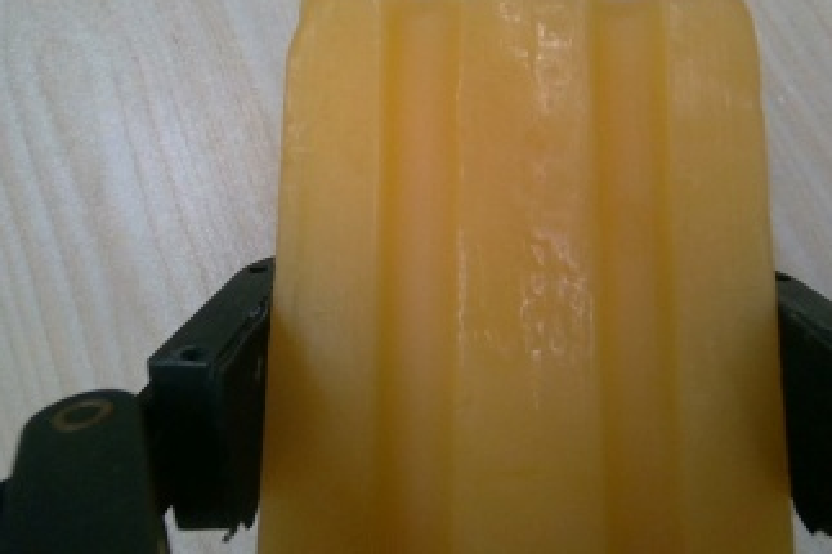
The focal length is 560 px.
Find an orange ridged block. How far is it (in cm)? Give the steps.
Location: (526, 405)
Endpoints: (279, 269), (771, 269)
Apparent size = 771 - 279 = 492 px
True size ≈ 6.7 cm
Distance = focal length × true size / apparent size = 560 × 6.7 / 492 = 7.6 cm
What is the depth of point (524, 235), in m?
0.075
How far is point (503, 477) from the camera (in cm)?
7.0
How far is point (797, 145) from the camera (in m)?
0.114
